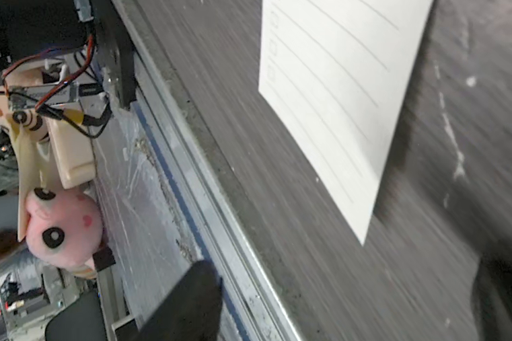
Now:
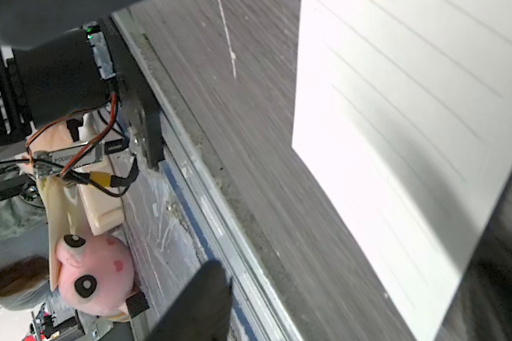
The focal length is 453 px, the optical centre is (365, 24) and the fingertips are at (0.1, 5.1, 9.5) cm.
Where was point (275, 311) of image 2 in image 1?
[238, 245]
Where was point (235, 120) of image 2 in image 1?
[200, 44]
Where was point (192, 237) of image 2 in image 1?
[158, 172]
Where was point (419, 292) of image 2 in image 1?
[345, 173]
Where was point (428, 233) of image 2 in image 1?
[351, 116]
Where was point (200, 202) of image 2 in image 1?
[167, 135]
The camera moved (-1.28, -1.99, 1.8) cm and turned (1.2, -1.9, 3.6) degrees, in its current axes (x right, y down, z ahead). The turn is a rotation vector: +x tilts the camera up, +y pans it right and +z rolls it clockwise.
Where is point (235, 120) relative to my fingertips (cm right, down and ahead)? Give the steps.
Same point in image 1: (200, 44)
Lens distortion: small, but non-square pixels can throw off triangulation
Depth by eye: about 19.6 cm
Right of the camera: about -5.6 cm
Down from the camera: about 3.9 cm
Offset = (right, down, depth) - fingertips = (-5.6, 3.9, 19.6) - (0.1, 5.1, 9.5) = (-5.7, -1.2, 10.1) cm
Is that point where the fingertips would close? no
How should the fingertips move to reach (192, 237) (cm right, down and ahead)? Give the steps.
Same point in image 1: (158, 172)
Lens distortion: small, but non-square pixels can throw off triangulation
Depth by eye: about 30.3 cm
Right of the camera: about -11.6 cm
Down from the camera: about 13.3 cm
Offset = (right, down, depth) - fingertips = (-11.6, 13.3, 30.3) - (0.1, 5.1, 9.5) = (-11.7, 8.2, 20.8) cm
Is that point where the fingertips would close? no
